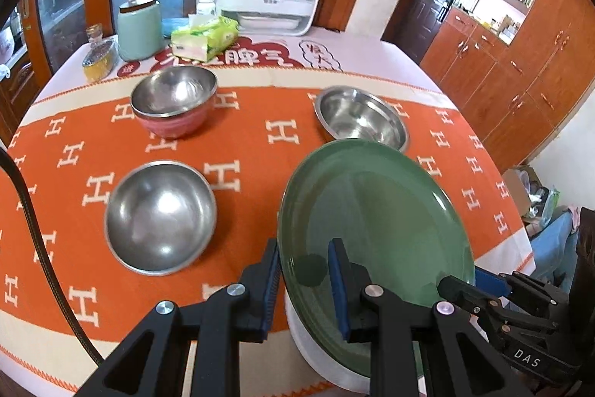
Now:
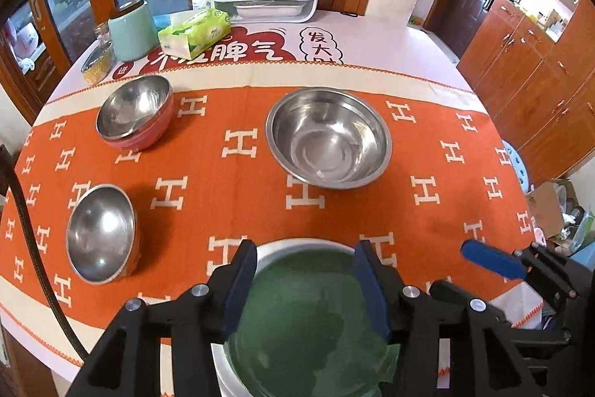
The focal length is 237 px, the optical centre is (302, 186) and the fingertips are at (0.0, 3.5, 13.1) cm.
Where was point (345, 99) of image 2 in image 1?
[366, 97]
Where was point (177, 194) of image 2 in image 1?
[232, 177]
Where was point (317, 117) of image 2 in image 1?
[344, 112]
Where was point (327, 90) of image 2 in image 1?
[351, 89]
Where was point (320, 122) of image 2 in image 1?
[347, 116]
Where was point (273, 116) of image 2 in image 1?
[319, 107]
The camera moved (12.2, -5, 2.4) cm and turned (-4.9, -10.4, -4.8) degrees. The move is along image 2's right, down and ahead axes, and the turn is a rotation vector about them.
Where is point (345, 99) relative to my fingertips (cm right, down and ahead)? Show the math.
In image 1: (366, 97)
Lens distortion: small
Corrected for the turn = (366, 97) rotated by (4.9, 10.4, 4.8) degrees = (428, 74)
Shift in x = 428 - 345 = 83 px
Pixels from centre = 428 - 302 = 126 px
Depth = (focal length * move right - pixels from centre * move ahead) / shift = (237 * 12.2 - 126 * 2.4) / 83 = (2891.4 - 302.4) / 83 = 2589 / 83 = 31.2 cm
Right of the camera ≈ 6.1 cm
Down from the camera ≈ -12.3 cm
Offset = (right, down, depth) - fingertips = (6.1, -12.3, 31.2) - (0.0, 3.5, 13.1) = (6.1, -15.8, 18.1) cm
If I closed now, would that point be between the fingertips? no
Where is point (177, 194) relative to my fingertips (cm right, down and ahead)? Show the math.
In image 1: (232, 177)
Lens distortion: too large to triangulate
Depth ≈ 26.3 cm
Right of the camera ≈ -15.4 cm
Down from the camera ≈ 0.9 cm
Offset = (right, down, depth) - fingertips = (-15.4, 0.9, 26.3) - (0.0, 3.5, 13.1) = (-15.4, -2.6, 13.2) cm
If I closed now, would that point be between the fingertips? no
